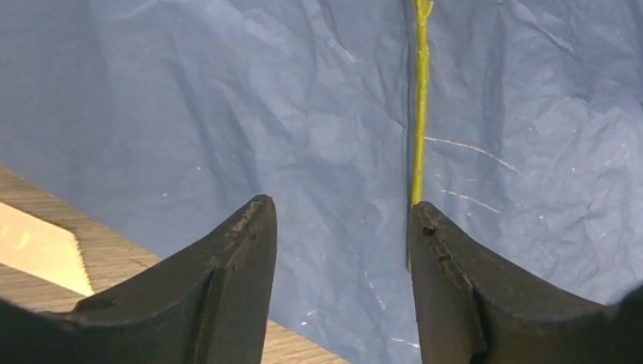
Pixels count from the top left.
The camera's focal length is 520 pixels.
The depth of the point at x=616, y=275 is 38.2 centimeters.
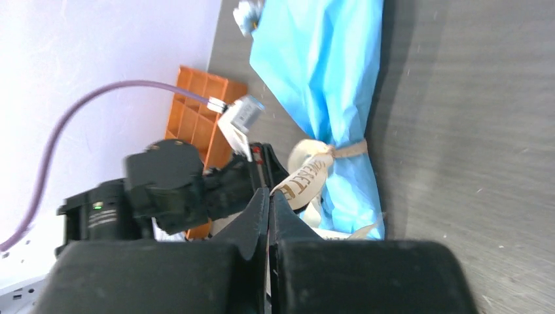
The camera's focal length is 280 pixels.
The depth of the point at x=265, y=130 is 51.1 centimeters.
